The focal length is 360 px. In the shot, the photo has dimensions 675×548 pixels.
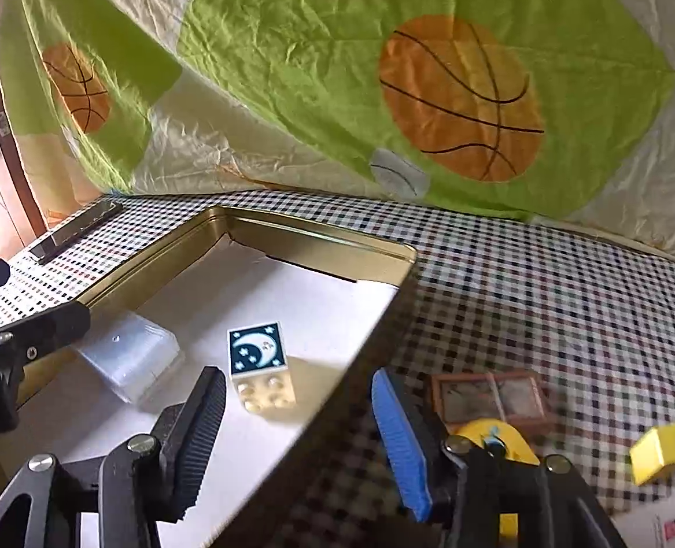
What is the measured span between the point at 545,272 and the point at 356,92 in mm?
240

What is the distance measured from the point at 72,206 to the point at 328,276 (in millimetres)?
591

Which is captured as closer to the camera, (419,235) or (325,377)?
(325,377)

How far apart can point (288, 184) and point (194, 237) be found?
0.158 meters

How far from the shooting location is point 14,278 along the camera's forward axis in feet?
1.077

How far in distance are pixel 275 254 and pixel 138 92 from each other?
0.998 ft

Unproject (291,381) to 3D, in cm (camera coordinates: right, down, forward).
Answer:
(-2.7, 6.5, 20.8)

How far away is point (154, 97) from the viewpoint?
1.225 feet

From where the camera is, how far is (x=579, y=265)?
291 mm

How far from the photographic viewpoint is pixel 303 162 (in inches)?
15.63

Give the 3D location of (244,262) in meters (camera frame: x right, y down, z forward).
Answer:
(-0.082, -0.010, 0.310)

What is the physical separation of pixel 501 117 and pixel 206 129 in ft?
1.090

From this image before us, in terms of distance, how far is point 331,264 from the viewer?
0.933 ft

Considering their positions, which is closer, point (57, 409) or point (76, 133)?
point (57, 409)

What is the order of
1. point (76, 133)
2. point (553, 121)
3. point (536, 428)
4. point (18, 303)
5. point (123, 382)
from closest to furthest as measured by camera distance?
point (536, 428), point (123, 382), point (553, 121), point (18, 303), point (76, 133)

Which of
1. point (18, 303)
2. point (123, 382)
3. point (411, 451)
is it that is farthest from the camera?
point (18, 303)

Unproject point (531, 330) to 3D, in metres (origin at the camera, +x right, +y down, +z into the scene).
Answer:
(0.146, 0.041, 0.234)

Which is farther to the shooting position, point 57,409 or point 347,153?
point 347,153

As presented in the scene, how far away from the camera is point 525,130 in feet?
0.901

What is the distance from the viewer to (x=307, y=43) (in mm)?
284

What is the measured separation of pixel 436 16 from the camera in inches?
9.32

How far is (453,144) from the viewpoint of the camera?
30.9cm

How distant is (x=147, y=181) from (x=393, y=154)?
0.338m
